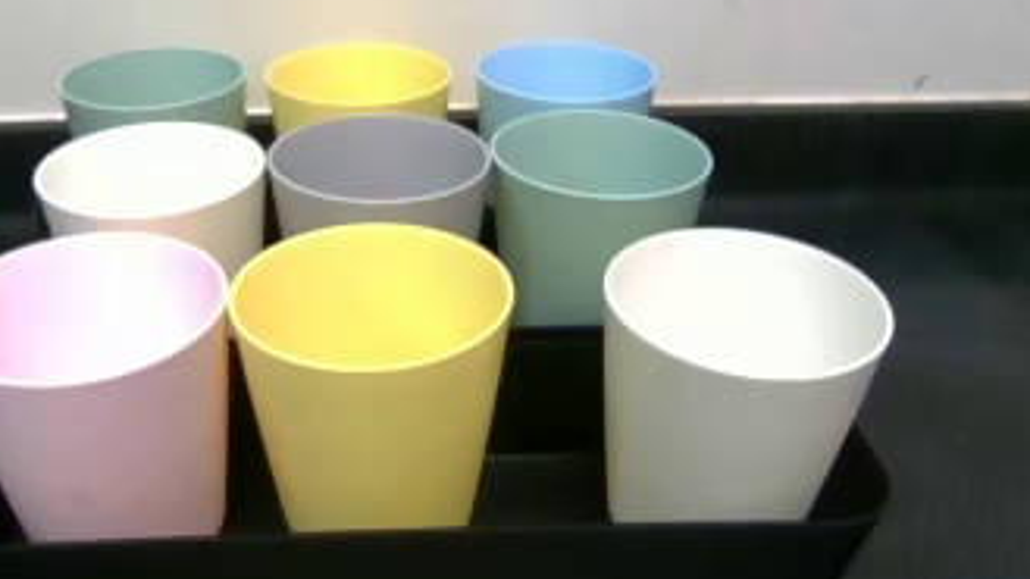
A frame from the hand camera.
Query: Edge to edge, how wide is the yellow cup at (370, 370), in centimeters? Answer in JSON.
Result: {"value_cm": 6.5}
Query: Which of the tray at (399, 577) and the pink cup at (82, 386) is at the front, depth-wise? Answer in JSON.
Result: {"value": "pink cup"}
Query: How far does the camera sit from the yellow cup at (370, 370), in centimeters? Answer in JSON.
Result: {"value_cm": 24.3}
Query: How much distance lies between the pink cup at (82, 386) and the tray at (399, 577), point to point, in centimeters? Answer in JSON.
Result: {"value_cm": 9.7}
